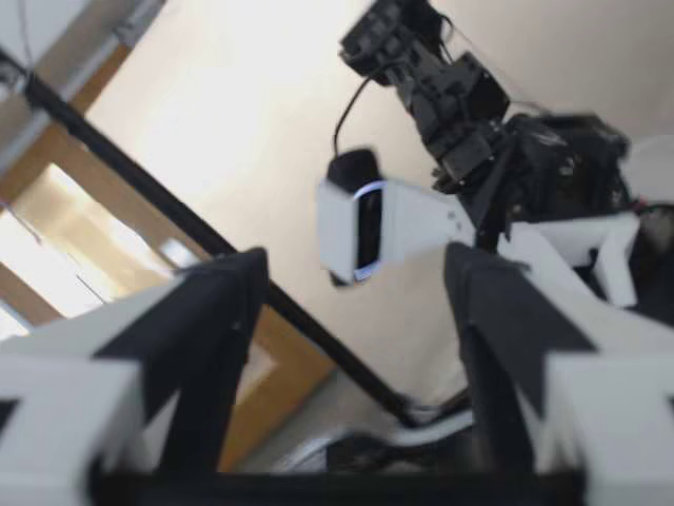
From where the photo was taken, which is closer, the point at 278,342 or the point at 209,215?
the point at 209,215

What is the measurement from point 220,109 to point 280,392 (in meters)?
3.28

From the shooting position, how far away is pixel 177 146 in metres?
0.78

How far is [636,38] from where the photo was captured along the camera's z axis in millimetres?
763

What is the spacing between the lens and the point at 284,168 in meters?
0.80

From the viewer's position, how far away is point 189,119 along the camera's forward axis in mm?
778

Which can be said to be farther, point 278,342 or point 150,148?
point 278,342

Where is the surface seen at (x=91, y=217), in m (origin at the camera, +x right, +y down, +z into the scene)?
(-1.417, -0.263, 3.924)

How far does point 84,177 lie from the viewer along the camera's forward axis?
3.92m

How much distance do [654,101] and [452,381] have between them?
413 mm

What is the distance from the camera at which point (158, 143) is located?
78.3cm

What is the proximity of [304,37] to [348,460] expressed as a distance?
1.757ft

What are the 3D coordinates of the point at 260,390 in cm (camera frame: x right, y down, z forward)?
(-42.3, 74.4, 390.5)

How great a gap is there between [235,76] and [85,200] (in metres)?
3.41

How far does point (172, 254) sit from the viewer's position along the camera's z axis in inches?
158.55

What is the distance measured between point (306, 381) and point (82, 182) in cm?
175.2

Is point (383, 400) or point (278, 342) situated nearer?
point (383, 400)

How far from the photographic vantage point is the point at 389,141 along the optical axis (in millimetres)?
799

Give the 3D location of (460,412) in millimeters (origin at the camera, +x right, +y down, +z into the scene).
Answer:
(147, 174, 776)

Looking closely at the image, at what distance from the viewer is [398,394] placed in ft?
2.71

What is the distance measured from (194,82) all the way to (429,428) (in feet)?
1.60
